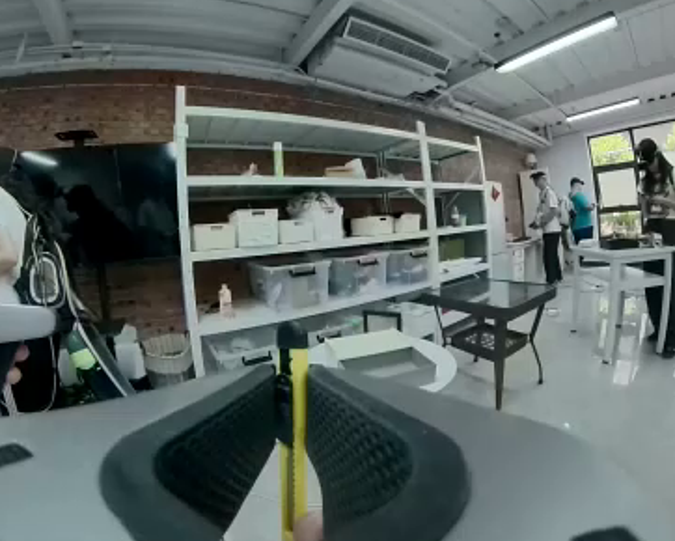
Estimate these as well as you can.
### More than 6 feet between the camera and the spot at pixel x=109, y=209? Return a boolean.
false

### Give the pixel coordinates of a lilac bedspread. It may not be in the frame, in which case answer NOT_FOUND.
NOT_FOUND

### How far back from the lens is the box at x=381, y=357 (feet)? Digits only. It may not be in the frame, in which case answer NOT_FOUND.
3

### Identify whichever of the yellow utility knife and the spot at pixel x=409, y=88 lies farther from the camera. It may not be in the frame, in which case answer NOT_FOUND.
spot at pixel x=409, y=88

### I'd like the distance from the camera to the spot at pixel x=271, y=334. Give it in feet. Digits only.
6

